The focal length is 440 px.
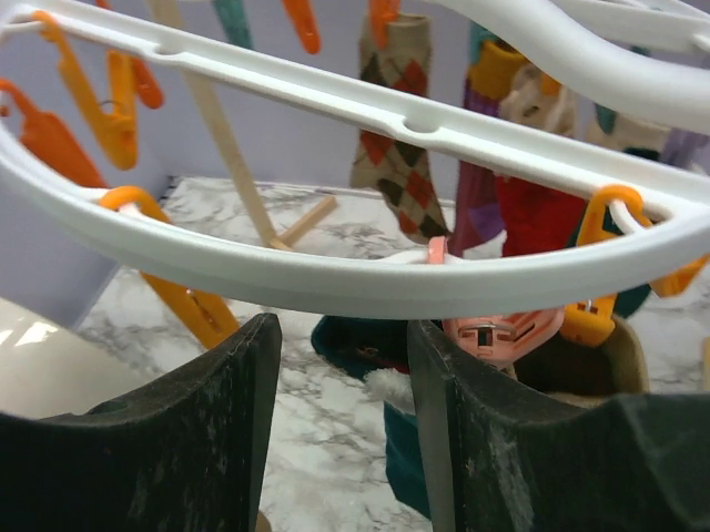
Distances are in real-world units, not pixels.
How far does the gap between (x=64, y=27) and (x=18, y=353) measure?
1.103 feet

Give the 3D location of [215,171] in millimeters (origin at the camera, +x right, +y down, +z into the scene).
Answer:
(-280, -193, 853)

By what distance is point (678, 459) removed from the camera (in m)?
0.030

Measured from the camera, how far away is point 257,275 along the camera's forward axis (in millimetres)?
97

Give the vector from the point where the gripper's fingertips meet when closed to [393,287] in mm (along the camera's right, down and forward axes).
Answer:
(14, -15, -52)

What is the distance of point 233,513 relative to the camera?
0.309 feet

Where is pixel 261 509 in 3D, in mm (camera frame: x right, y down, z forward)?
(-112, 276, 496)

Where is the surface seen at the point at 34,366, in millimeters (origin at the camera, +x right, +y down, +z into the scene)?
(-302, 91, 401)

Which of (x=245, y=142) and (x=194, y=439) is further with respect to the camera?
(x=245, y=142)

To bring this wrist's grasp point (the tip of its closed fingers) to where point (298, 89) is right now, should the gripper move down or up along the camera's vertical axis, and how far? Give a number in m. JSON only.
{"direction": "up", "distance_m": 0.079}

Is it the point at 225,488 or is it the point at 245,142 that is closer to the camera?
the point at 225,488

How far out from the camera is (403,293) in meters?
0.098

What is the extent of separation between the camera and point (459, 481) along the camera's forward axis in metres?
0.073

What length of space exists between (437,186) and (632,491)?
713mm

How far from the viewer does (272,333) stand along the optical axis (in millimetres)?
135

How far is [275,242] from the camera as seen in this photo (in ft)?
2.215

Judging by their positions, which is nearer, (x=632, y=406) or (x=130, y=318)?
(x=632, y=406)

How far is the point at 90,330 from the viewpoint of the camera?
2.239ft

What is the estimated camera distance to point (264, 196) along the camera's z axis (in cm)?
80.2

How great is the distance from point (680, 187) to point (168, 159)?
904mm

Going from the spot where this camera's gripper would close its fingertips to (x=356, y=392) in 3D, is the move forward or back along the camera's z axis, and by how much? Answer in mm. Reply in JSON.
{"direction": "forward", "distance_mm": 410}

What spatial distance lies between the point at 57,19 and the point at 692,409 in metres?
0.250

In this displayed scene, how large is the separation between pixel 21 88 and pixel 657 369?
93.1cm

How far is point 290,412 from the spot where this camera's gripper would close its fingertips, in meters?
0.447

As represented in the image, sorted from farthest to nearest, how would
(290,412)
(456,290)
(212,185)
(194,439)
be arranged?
(212,185) > (290,412) > (456,290) > (194,439)

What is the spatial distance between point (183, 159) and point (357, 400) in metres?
0.594

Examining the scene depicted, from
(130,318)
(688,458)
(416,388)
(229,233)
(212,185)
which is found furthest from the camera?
(212,185)
